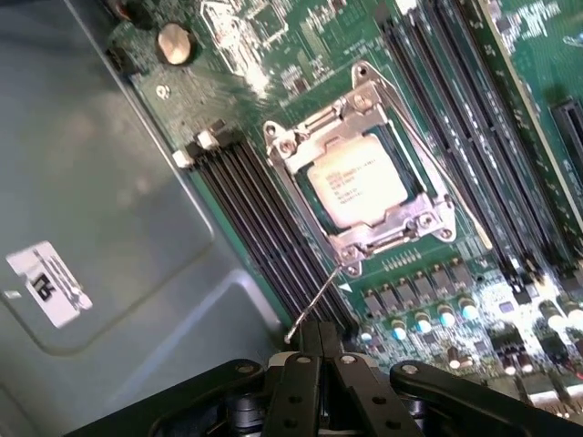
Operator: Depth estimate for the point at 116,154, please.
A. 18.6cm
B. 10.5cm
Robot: A. 18.6cm
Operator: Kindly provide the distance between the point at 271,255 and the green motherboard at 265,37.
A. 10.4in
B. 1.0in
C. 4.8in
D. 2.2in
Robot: C. 4.8in
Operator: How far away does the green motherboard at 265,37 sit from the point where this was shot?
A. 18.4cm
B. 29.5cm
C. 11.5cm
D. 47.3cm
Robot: A. 18.4cm
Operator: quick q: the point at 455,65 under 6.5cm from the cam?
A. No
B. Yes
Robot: A. No
